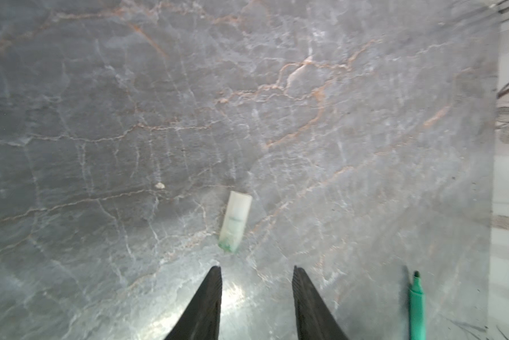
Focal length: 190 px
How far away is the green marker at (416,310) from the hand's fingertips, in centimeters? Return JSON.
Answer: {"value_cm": 28.6}
